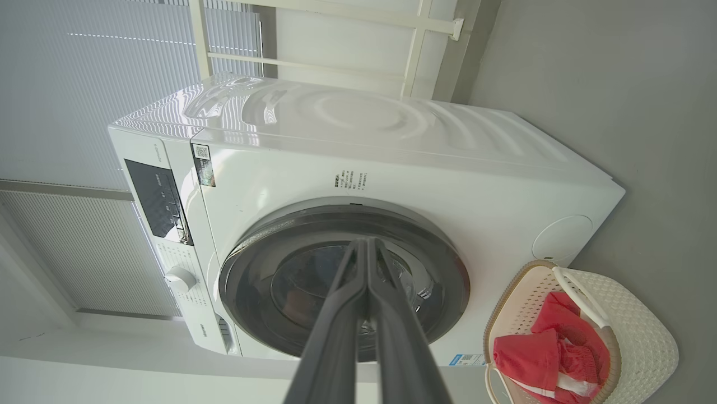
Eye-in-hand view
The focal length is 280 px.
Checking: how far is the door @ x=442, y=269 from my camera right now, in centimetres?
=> approximately 44.5 centimetres
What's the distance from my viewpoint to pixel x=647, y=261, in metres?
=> approximately 0.424 metres
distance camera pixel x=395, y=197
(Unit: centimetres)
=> approximately 41.8 centimetres
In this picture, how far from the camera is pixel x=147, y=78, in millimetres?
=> approximately 1097 millimetres
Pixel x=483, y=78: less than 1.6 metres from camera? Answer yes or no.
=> yes
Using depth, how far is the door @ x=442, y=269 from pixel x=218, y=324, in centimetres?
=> approximately 51.0 centimetres
